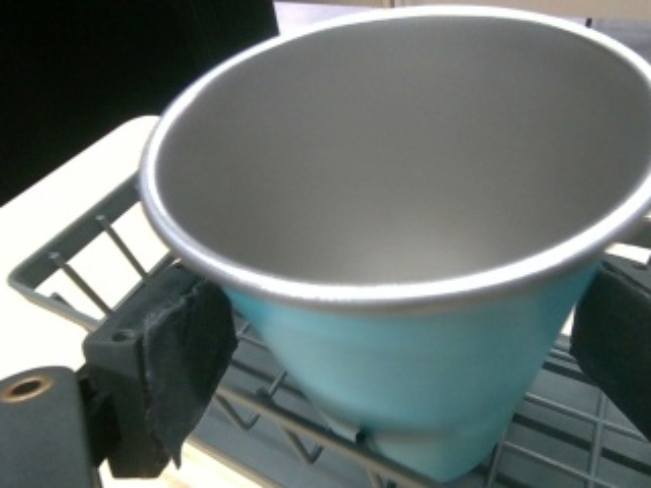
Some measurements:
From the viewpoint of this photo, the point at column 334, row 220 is 12.7 centimeters away.
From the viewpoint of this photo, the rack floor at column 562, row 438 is 16.2 centimeters away.
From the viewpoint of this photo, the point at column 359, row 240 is 13.7 centimeters away.
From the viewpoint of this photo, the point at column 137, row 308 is 7.5 centimeters away.
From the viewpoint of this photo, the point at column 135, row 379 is 6.7 centimeters away.
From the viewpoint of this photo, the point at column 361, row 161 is 12.0 centimeters away.
